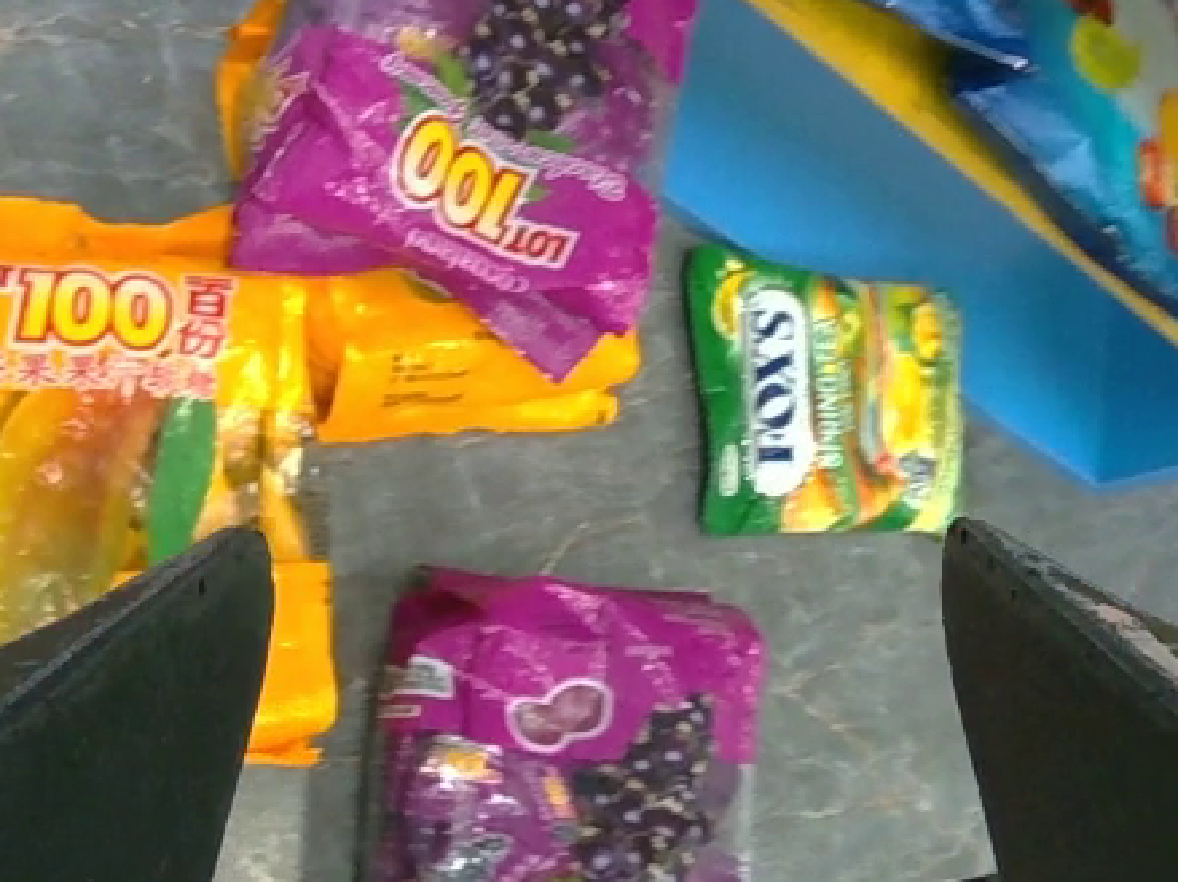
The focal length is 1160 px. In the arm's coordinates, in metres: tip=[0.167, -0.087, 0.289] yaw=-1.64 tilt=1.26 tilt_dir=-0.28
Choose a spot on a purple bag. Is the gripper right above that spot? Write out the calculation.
Purple bag: at (562, 810)
Spot straight below the gripper: (124, 694)
Offset right in the image ≈ 0.131 m
Offset up in the image ≈ -0.037 m
Image right, in the arm's axes = (cos(yaw), sin(yaw)) = (cos(-1.64), sin(-1.64)) = (-0.069, -0.998)
Image up, in the arm's axes = (-sin(yaw), cos(yaw)) = (0.998, -0.069)
Move = offset right · image right + offset up · image up = 0.131 · (-0.069, -0.998) + (-0.037) · (0.998, -0.069) = (-0.046, -0.128) m
Target = tip + move = (0.167, -0.087) + (-0.046, -0.128) = (0.121, -0.215) m
Distance to move = √((-0.046)² + (-0.128)²) = 0.136 m
Lined up (within 0.02 m)? 0.136 ≥ 0.02, so no
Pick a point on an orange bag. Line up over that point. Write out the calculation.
Orange bag: at (52, 459)
Spot straight below the gripper: (124, 694)
Offset right in the image ≈ -0.040 m
Offset up in the image ≈ 0.055 m
Image right, in the arm's axes = (cos(yaw), sin(yaw)) = (cos(-1.64), sin(-1.64)) = (-0.069, -0.998)
Image up, in the arm's axes = (-sin(yaw), cos(yaw)) = (0.998, -0.069)
Move = offset right · image right + offset up · image up = -0.040 · (-0.069, -0.998) + 0.055 · (0.998, -0.069) = (0.058, 0.036) m
Target = tip + move = (0.167, -0.087) + (0.058, 0.036) = (0.225, -0.051) m
Distance to move = √(0.058² + 0.036²) = 0.068 m
Lined up before moving (within 0.02 m)? 0.068 ≥ 0.02, so no
